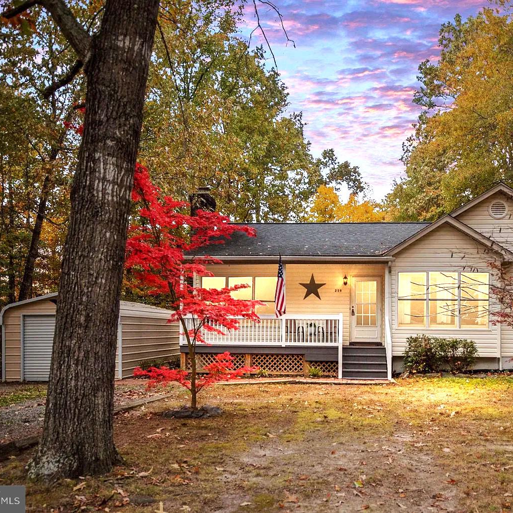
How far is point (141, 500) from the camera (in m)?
4.742
